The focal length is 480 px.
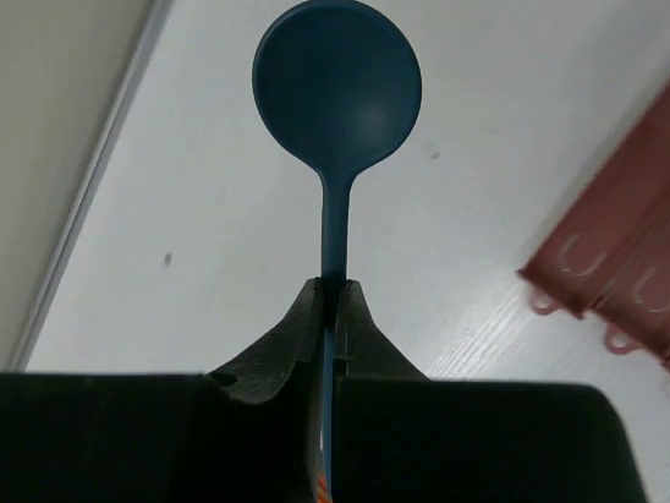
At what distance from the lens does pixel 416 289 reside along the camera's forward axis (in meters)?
0.374

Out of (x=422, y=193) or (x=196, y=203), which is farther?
(x=196, y=203)

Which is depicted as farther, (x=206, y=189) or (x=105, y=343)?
(x=105, y=343)

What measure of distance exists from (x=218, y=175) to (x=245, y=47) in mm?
123

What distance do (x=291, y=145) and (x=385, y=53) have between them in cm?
3.3

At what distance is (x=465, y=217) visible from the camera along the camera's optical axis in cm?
35.0

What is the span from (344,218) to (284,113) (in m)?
0.032

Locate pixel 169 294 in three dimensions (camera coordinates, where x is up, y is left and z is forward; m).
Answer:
(-0.045, 0.175, 0.516)

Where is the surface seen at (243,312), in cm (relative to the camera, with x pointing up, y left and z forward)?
(-5.8, 8.7, 46.6)

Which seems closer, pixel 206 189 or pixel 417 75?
pixel 417 75

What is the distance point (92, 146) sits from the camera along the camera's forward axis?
564mm

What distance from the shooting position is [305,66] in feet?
0.389

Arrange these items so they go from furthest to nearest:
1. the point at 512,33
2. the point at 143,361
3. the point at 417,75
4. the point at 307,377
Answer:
the point at 143,361, the point at 512,33, the point at 417,75, the point at 307,377

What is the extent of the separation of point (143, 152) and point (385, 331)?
0.327 meters

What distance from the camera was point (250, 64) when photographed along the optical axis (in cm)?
43.8

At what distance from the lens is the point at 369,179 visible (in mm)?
387

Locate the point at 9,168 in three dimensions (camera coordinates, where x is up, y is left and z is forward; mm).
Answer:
(92, 358, 533)

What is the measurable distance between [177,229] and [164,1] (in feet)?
0.770

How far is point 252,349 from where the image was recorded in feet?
0.304

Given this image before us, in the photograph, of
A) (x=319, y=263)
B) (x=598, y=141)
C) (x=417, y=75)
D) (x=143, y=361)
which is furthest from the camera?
(x=143, y=361)

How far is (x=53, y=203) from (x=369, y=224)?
1.431 feet

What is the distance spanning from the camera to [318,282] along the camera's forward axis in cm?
14.1

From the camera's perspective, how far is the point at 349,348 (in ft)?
0.301
